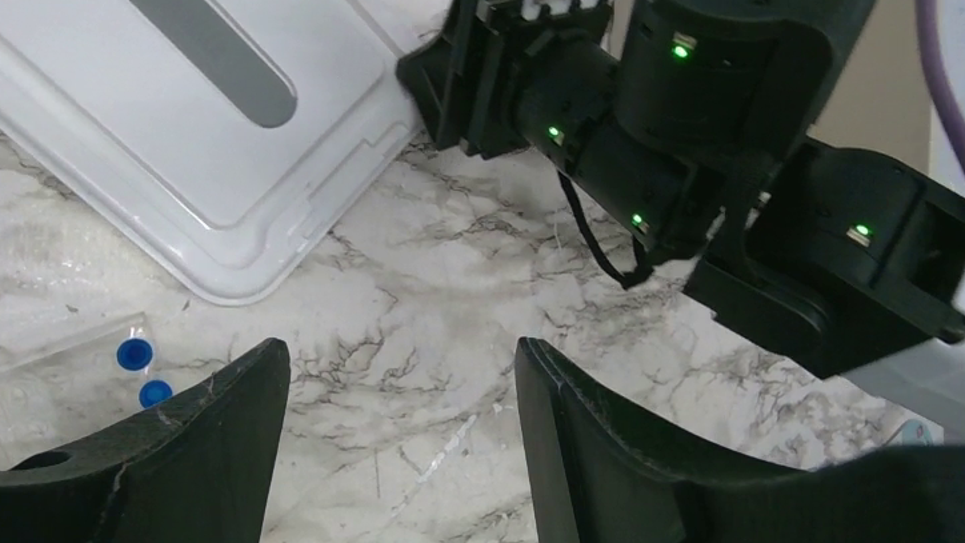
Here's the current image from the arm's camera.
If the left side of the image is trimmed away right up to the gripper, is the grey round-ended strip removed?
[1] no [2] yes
[2] yes
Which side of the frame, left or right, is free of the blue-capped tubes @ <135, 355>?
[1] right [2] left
[1] right
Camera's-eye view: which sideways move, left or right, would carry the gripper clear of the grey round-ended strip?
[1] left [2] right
[2] right
